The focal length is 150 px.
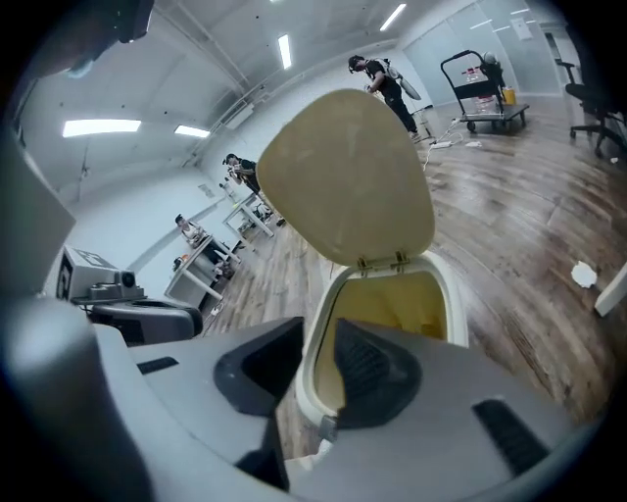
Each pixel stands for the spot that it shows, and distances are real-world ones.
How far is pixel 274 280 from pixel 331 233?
1314 mm

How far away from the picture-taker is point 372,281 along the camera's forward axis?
253mm

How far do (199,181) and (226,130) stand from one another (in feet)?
6.13

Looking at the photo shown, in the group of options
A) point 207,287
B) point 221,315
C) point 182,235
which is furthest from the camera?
point 182,235

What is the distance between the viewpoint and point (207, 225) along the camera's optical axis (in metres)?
3.56

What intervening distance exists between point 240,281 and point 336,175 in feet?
7.49

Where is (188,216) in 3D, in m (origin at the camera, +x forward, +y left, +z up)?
(3.053, 3.275, 0.742)

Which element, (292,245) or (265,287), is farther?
(292,245)

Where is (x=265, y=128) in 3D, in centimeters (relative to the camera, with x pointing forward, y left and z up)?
(378.5, 158.1, 363.0)

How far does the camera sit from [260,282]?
5.186 ft

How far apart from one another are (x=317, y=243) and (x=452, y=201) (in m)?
0.94

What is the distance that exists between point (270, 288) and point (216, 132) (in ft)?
17.68

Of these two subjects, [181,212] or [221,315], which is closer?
[221,315]

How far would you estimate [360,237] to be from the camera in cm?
21.1

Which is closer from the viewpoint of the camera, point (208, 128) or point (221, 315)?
point (221, 315)

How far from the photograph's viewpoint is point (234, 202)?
4.98m

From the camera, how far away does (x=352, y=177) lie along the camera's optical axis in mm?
141

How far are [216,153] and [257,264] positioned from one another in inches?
180.82

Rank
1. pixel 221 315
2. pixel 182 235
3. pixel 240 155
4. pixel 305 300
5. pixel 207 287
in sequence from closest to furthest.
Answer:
pixel 305 300
pixel 221 315
pixel 207 287
pixel 182 235
pixel 240 155

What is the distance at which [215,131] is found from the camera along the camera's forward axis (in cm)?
329.9

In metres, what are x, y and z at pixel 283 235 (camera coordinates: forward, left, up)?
(2.189, 0.497, 0.142)

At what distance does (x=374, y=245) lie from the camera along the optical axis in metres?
0.21

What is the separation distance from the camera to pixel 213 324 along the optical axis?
161.8 cm
